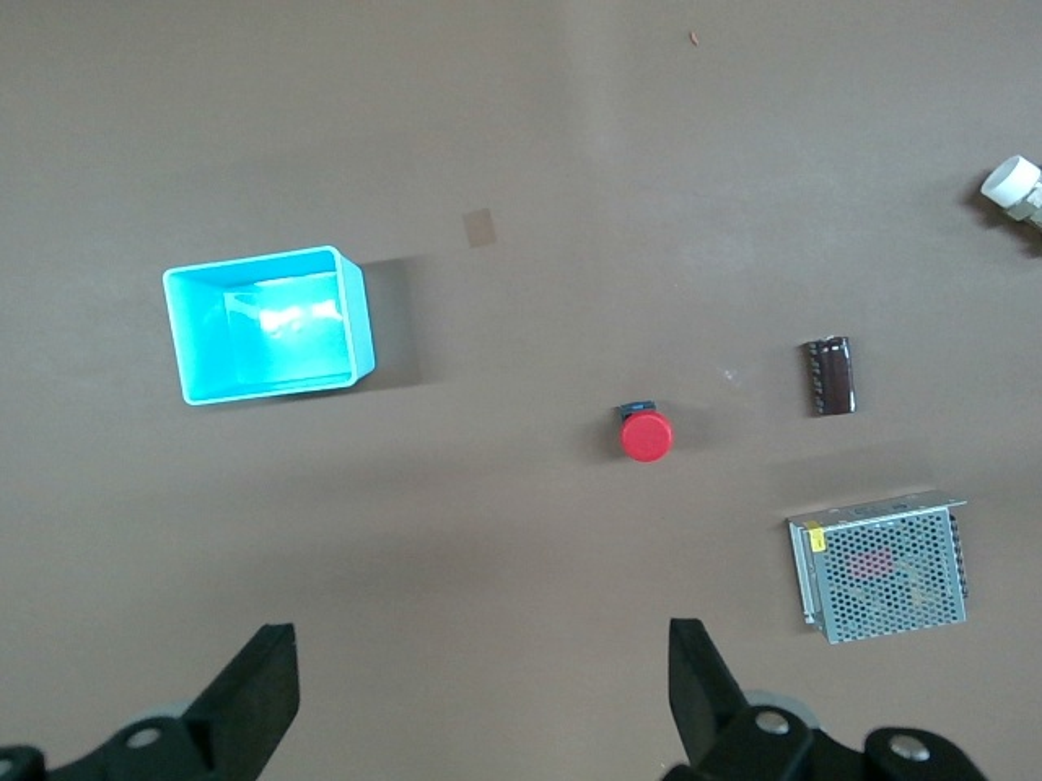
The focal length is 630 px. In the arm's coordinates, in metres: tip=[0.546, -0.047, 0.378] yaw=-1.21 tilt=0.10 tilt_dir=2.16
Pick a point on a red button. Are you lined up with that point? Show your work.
Red button: at (645, 435)
Spot straight below the gripper: (556, 419)
Gap right in the picture ≈ 0.069 m
Gap up in the picture ≈ 0.000 m
Picture right, in the arm's axes = (cos(yaw), sin(yaw)) = (cos(-1.21), sin(-1.21)) = (0.353, -0.936)
Picture up, in the arm's axes = (-sin(yaw), cos(yaw)) = (0.936, 0.353)
Move = gap right * picture right + gap up * picture up = 0.069 * (0.353, -0.936) + 0.000 * (0.936, 0.353) = (0.024, -0.065) m
New position = tip + move = (0.546, -0.047) + (0.024, -0.065) = (0.570, -0.112) m
Distance to move = sqrt(0.024^2 + (-0.065)^2) = 0.069 m
Lined up (within 0.02 m)? 0.069 >= 0.02, so no
